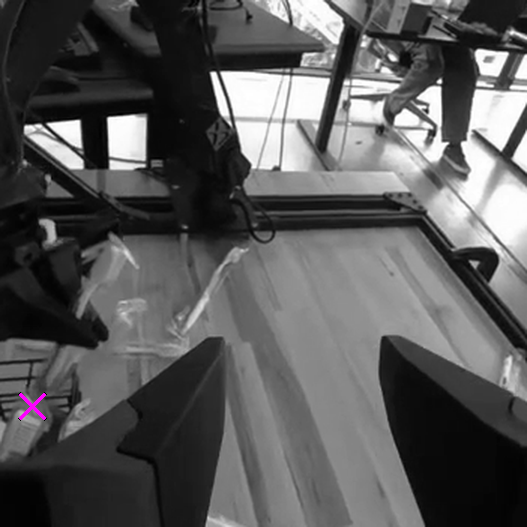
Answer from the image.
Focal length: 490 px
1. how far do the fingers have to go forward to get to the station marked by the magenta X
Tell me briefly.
Around 15.5 cm forward.
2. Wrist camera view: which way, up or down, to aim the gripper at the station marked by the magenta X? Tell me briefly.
Shift down.
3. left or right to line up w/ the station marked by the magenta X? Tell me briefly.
It's left for the station marked by the magenta X.
